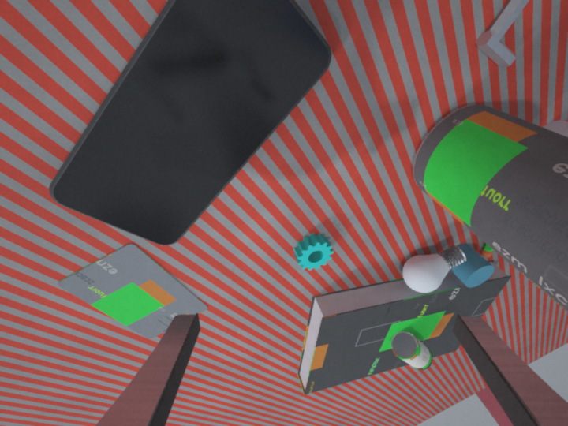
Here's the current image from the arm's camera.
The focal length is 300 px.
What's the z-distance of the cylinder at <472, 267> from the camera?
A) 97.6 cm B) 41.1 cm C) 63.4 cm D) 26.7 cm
D
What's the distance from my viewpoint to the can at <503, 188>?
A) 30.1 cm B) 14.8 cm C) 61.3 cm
B
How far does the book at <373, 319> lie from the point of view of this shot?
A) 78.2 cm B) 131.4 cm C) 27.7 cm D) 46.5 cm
C
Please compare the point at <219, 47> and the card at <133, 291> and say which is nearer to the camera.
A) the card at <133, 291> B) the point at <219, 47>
B
